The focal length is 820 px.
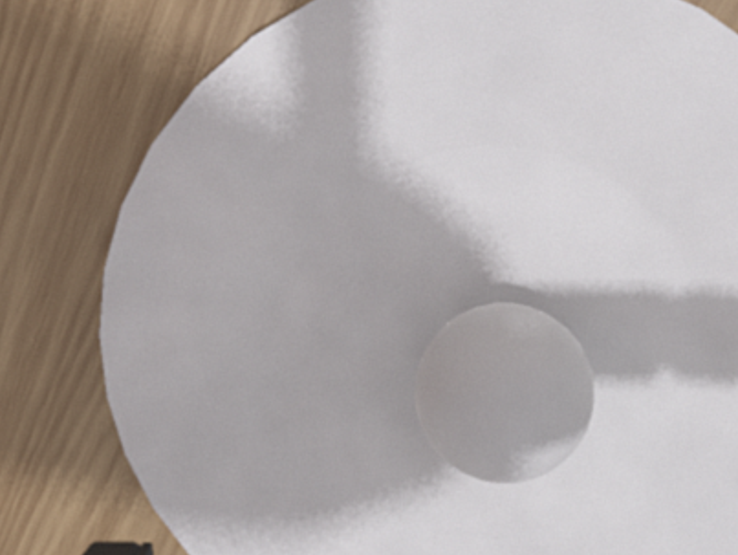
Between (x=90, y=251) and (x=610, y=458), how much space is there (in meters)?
0.198

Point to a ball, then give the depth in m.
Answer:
(504, 392), 0.230 m

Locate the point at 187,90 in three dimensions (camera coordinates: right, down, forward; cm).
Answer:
(-5.7, -5.9, 27.0)

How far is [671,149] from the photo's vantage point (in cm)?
25.2

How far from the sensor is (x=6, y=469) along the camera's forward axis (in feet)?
1.048

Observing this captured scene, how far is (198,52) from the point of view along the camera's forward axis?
0.872 feet

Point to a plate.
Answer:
(445, 207)

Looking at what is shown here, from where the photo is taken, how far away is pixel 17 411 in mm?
311

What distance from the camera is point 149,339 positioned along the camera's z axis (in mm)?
281

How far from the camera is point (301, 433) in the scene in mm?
300

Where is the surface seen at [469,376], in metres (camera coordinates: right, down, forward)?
(0.029, 0.029, 0.234)

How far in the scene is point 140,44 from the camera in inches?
10.50

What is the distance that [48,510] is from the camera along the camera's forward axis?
324 millimetres
